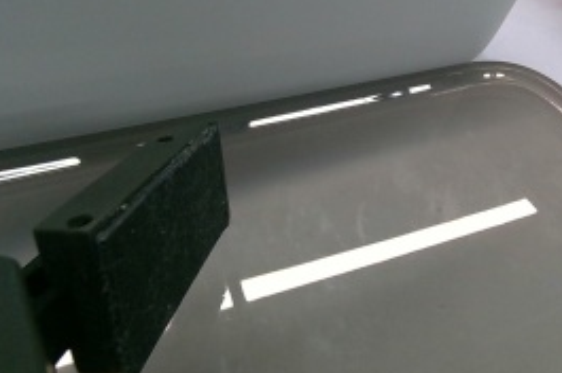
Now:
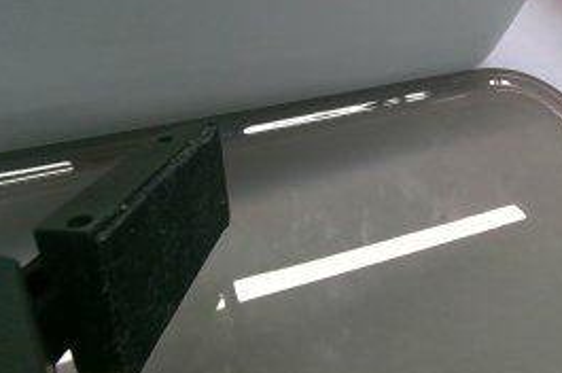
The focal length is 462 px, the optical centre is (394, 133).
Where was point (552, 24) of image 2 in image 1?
[543, 9]
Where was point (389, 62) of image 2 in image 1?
[382, 56]
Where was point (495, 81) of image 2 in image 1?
[491, 74]
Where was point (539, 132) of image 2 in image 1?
[533, 119]
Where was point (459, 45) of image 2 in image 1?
[451, 36]
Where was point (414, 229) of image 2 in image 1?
[413, 221]
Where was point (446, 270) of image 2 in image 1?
[446, 259]
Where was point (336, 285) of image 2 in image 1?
[338, 279]
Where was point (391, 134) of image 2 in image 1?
[386, 127]
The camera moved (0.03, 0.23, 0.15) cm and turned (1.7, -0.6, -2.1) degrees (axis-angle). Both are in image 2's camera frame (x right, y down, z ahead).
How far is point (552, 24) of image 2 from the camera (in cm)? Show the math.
In image 1: (543, 9)
Lens distortion: small
Corrected for the turn = (543, 9) rotated by (-1.7, 0.6, 2.1) degrees = (551, 29)
Parallax in y = 29 - 24 = 5 px, too small to triangulate
Depth by eye ≈ 25.3 cm
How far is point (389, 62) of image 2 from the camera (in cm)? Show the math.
In image 1: (382, 56)
Lens distortion: small
Corrected for the turn = (382, 56) rotated by (-1.7, 0.6, 2.1) degrees = (389, 70)
Parallax in y = 70 - 62 = 8 px, too small to triangulate
Depth by eye ≈ 16.0 cm
